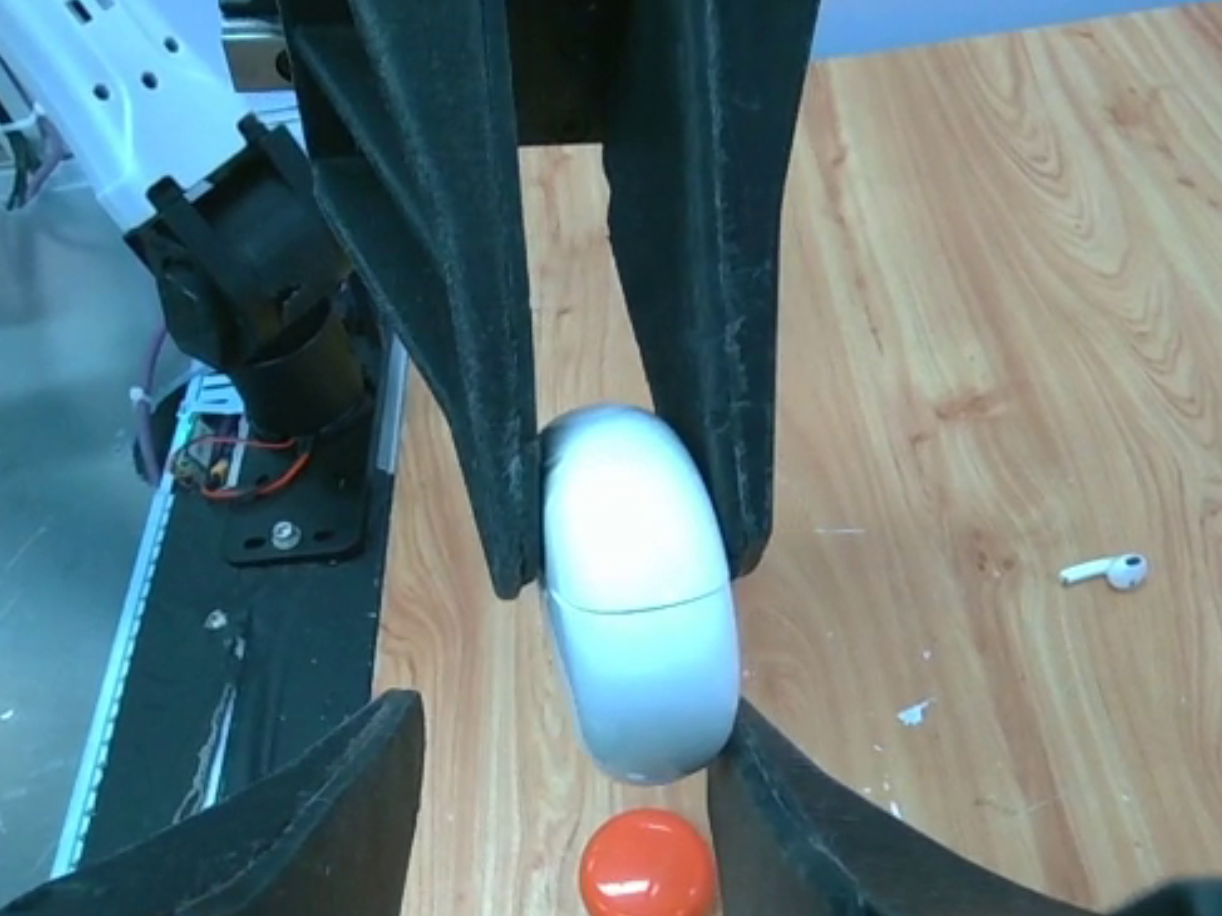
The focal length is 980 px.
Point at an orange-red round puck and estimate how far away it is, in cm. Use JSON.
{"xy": [648, 877], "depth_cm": 34.5}
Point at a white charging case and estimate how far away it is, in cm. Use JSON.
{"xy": [638, 568], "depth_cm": 10.5}
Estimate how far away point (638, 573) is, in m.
0.10
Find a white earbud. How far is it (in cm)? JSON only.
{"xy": [1127, 570], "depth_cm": 39.9}
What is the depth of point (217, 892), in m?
0.07
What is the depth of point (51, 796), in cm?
41.9
